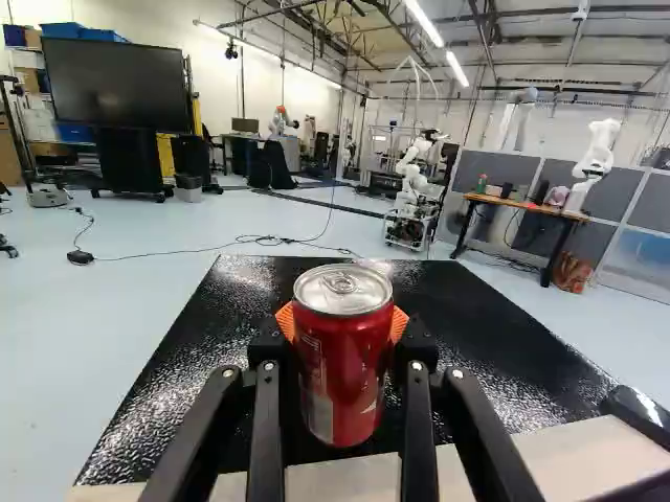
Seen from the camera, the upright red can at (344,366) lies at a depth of 14 cm.
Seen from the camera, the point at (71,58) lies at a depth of 257 cm.
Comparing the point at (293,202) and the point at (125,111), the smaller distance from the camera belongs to the point at (125,111).
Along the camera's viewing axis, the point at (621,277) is 258 cm out.
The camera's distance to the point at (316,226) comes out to 343 cm.
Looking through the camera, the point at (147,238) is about 239 cm away.
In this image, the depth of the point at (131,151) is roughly 324 cm.
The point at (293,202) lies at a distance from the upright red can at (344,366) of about 469 cm.
